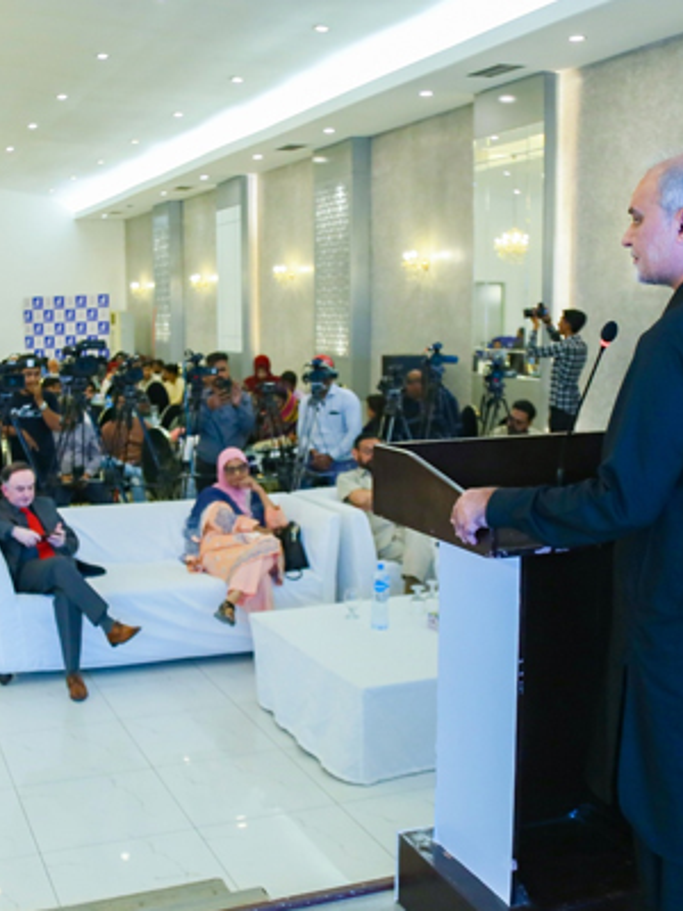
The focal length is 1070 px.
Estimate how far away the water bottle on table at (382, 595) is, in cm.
441.8
